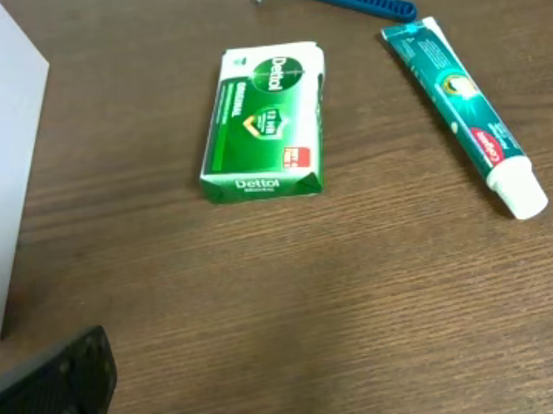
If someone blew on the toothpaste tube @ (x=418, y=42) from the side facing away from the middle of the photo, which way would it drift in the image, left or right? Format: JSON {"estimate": "left"}
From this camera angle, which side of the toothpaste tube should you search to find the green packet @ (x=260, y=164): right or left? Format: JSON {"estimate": "left"}
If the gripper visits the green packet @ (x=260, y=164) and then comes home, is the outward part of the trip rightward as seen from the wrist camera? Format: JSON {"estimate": "no"}
